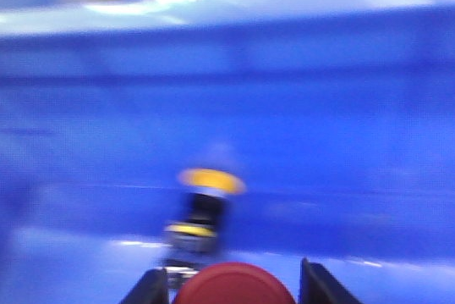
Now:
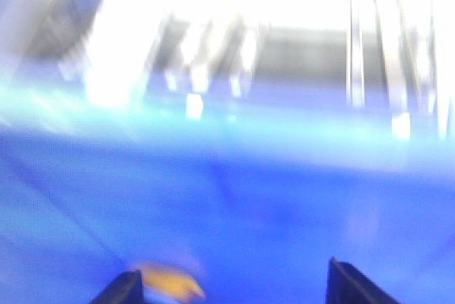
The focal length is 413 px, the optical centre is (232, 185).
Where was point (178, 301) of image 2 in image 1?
[221, 195]
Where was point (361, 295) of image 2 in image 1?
on the gripper
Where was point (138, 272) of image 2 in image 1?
on the gripper
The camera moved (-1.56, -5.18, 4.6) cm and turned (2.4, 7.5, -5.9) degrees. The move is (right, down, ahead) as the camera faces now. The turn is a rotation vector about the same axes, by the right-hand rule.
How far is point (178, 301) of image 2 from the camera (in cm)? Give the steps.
Match in image 1: (221, 195)
Lens distortion: small
With the camera's turn undone = (221, 195) rotated by (-2.4, -7.5, 5.9) degrees = (165, 209)
Disparity in y = 209 - 301 = -92 px
Pixels from centre = 209 - 185 = 24 px
Depth = (focal length * move down - pixels from centre * move ahead) / disparity = (413 * (-5.18) - 24 * 4.6) / (-92) = (-2139.34 - 110.4) / (-92) = -2249.74 / (-92) = 24.5 cm
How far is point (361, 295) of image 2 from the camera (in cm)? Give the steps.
Match in image 1: it moves with the camera, so can't triangulate
Depth by eye: about 9.3 cm
